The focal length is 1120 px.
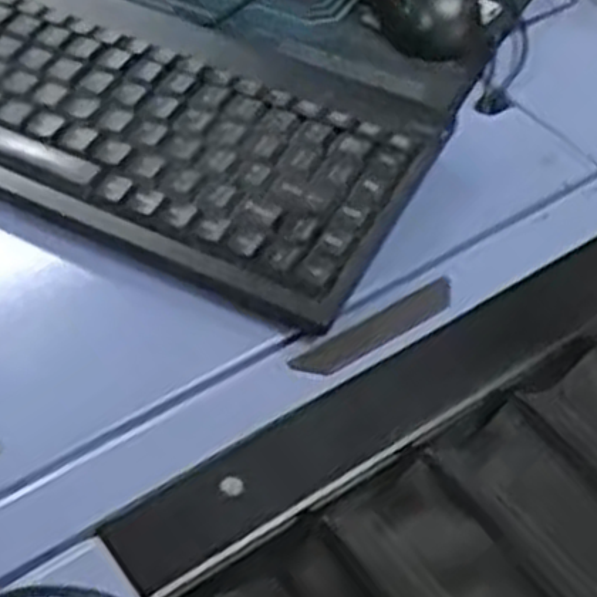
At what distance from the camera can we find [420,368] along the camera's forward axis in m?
0.472

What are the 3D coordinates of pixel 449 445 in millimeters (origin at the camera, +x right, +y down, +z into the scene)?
(61, 59, 456)

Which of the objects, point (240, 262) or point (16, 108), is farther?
point (16, 108)

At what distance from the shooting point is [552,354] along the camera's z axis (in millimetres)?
490

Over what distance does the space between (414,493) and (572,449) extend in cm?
7.4

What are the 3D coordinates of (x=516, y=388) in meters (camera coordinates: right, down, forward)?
(0.091, 0.038, 0.477)

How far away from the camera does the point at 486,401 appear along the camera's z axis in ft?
1.541

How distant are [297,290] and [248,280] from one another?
22 mm

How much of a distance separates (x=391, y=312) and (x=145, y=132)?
146mm

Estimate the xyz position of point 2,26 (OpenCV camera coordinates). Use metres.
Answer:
(-0.154, -0.141, 0.571)

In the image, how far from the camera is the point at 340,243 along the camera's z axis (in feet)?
1.610

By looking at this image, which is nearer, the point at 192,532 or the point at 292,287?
the point at 192,532

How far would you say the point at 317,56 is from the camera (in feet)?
1.995

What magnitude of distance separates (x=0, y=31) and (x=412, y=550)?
334 millimetres

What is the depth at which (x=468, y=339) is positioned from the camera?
19.13 inches

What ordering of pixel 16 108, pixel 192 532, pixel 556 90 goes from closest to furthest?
pixel 192 532 → pixel 16 108 → pixel 556 90

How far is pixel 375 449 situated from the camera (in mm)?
447

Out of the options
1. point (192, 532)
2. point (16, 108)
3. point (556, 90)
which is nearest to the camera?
point (192, 532)

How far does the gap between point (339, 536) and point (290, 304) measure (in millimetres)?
100

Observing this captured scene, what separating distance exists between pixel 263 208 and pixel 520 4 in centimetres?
25.1

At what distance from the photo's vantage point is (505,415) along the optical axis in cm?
46.9

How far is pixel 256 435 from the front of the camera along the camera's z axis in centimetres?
44.6

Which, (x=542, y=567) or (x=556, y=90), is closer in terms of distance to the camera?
(x=542, y=567)
